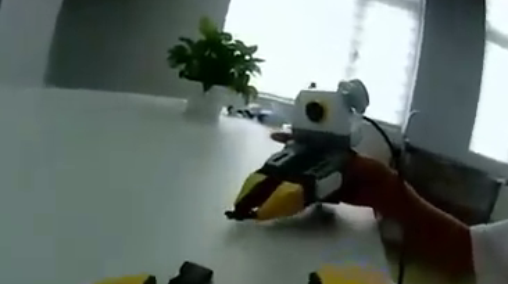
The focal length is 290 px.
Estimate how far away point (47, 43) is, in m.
2.377
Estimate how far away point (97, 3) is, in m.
2.921
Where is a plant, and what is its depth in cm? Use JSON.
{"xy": [215, 58], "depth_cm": 103.6}
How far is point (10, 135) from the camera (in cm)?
33.6
